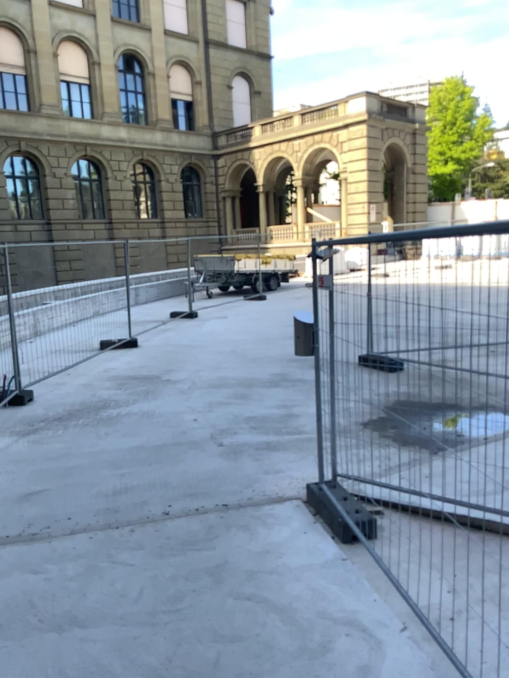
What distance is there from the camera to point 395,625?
8.34ft

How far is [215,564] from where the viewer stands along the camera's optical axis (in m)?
3.25

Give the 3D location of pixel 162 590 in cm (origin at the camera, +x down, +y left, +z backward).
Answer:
(139, 49, -299)

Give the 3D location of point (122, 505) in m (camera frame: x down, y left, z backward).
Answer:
(1.33, 1.00, -4.24)

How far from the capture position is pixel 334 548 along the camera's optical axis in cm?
341

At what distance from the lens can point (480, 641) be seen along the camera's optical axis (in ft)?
8.76

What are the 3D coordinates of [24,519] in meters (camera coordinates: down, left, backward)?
(1.37, 1.67, -4.06)

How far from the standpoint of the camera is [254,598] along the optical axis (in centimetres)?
285

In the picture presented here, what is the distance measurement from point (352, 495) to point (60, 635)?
236 centimetres

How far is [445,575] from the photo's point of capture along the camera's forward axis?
3.24m

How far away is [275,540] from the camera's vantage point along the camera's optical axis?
3.54m

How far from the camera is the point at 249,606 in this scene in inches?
109

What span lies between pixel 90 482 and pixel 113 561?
5.00 feet

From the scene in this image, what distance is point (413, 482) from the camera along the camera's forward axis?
439 centimetres
